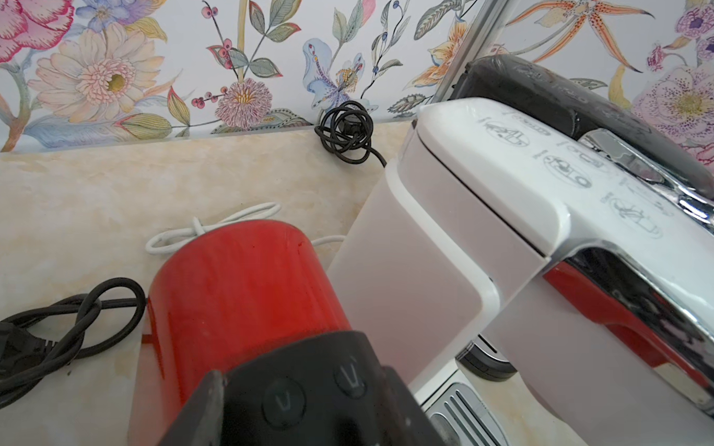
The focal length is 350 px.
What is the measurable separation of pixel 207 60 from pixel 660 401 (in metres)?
0.48

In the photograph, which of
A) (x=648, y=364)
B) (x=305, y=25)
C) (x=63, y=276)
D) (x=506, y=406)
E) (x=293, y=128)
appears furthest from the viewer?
(x=293, y=128)

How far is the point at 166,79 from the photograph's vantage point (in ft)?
1.32

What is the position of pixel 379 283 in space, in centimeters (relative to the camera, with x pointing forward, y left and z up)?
(23.9, -1.3, -3.6)

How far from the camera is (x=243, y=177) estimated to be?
442mm

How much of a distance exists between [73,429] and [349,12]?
544mm

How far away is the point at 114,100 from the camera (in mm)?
380

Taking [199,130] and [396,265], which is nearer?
[396,265]

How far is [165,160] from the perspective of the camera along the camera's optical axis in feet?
1.34

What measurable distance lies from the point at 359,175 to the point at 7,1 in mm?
443

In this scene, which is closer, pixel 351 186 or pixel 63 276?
pixel 63 276

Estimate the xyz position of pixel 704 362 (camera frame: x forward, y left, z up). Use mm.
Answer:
(147, -118, -44)

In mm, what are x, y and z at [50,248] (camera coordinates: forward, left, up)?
(284, 280, -23)

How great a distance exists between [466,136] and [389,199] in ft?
0.18

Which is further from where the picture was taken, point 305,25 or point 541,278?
point 305,25

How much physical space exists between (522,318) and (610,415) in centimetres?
4.8

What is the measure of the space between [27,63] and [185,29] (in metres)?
0.17

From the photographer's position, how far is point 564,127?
0.27 m

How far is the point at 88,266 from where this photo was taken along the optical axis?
290mm

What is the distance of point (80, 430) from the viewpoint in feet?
0.74

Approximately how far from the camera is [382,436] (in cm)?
8.9

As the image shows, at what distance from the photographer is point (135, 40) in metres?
0.35

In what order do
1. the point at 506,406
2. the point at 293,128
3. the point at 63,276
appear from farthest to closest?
the point at 293,128 > the point at 506,406 > the point at 63,276
